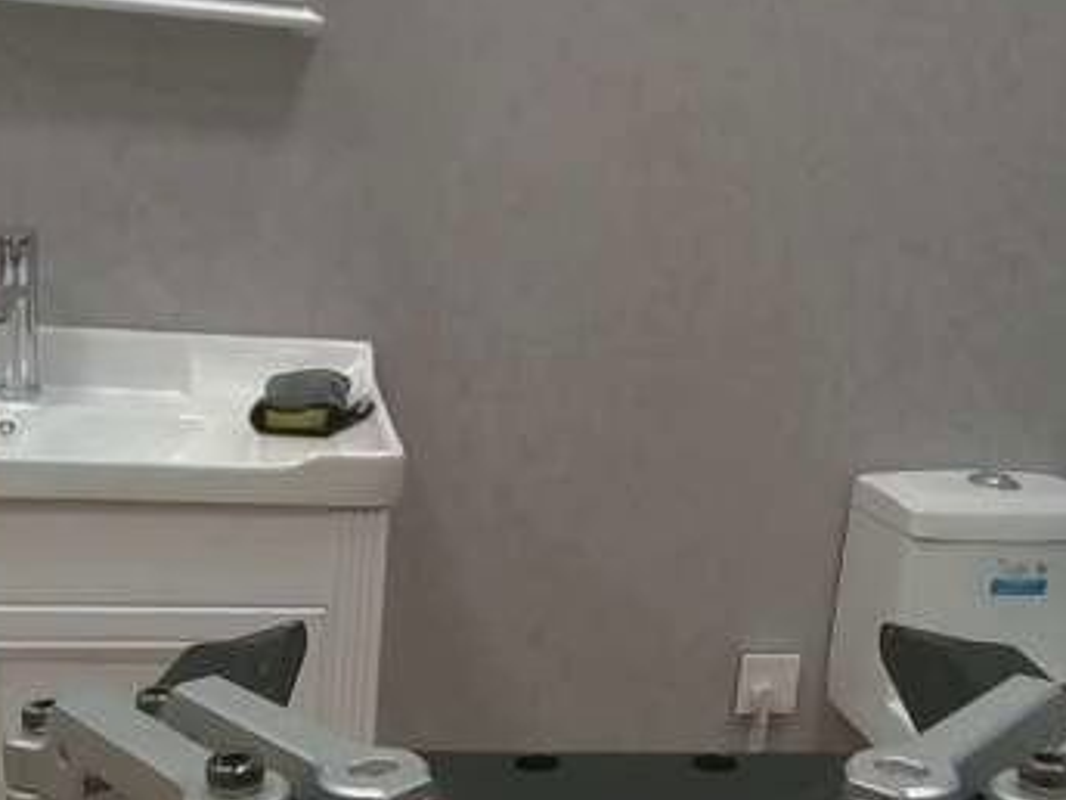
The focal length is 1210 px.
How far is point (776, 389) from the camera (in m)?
1.62
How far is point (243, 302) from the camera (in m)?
1.46
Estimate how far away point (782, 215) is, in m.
1.58
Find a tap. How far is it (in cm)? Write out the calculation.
Position in the image: (10, 305)
Edges: (13, 227), (13, 401)
Span in pixels = 401 - 227 = 174 px
Actual span ~ 19.4 cm
Distance = focal length * actual span / span in pixels = 1210 * 19.4 / 174 = 134.9 cm
